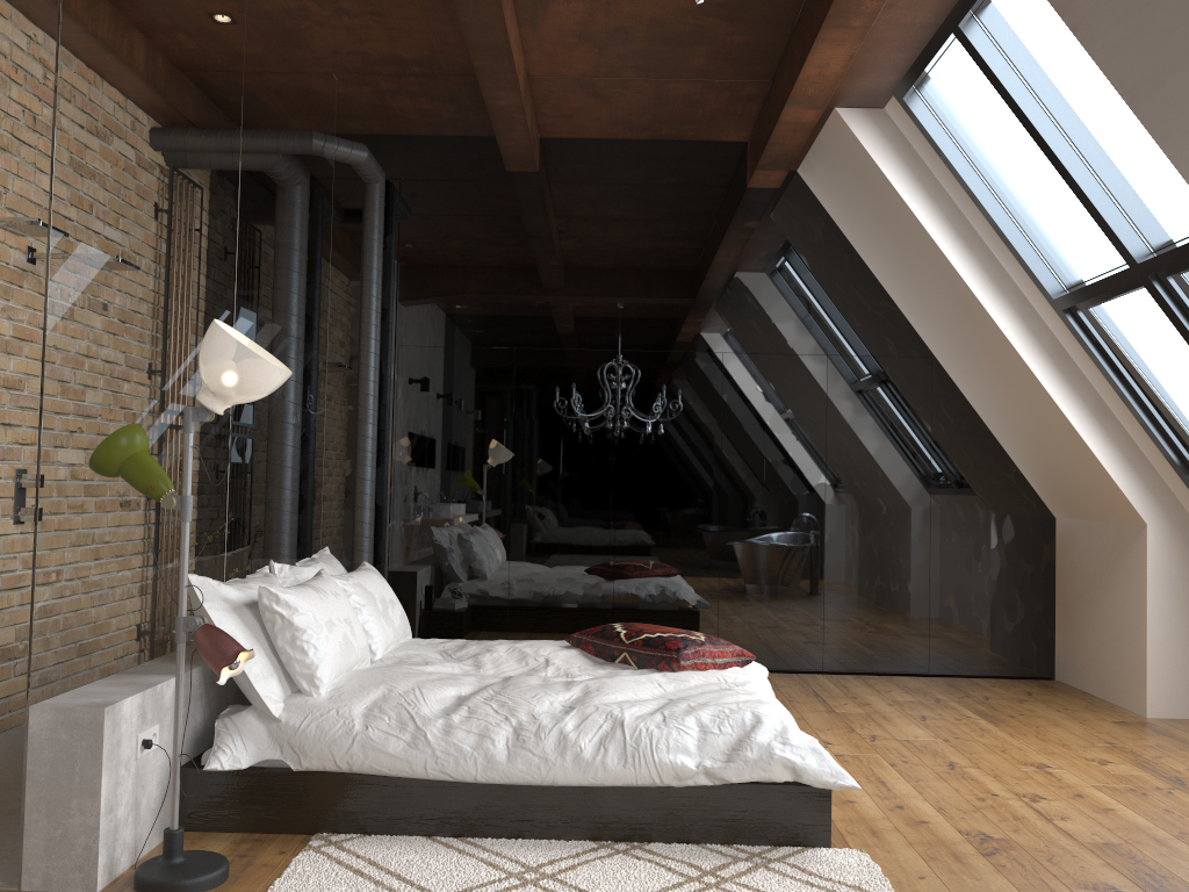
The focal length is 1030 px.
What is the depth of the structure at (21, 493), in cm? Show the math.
Edges: (22, 468), (18, 524)
Physical span ≈ 25.2 cm
Span in the image = √((22 - 18)² + (524 - 468)²) = 56 px
Distance from the camera = focal length × physical span / span in the image = 1030 × 25.2 / 56 = 463.5 cm
